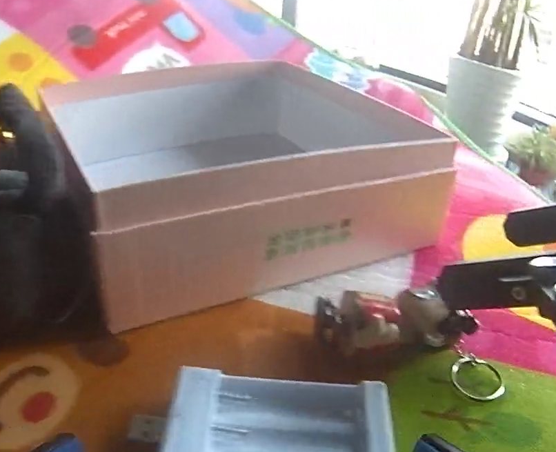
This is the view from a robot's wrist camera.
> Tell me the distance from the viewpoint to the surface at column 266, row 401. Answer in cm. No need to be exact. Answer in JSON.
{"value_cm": 16}
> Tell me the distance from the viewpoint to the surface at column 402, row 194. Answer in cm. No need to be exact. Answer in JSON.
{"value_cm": 26}
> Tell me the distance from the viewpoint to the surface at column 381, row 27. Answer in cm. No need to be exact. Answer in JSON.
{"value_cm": 271}
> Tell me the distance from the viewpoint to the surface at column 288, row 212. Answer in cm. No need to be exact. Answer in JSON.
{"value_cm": 23}
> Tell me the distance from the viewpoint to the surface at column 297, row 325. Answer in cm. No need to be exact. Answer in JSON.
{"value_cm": 23}
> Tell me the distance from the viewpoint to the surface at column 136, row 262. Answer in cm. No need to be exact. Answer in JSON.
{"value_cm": 20}
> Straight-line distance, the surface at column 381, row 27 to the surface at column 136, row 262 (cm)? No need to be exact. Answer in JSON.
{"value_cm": 283}
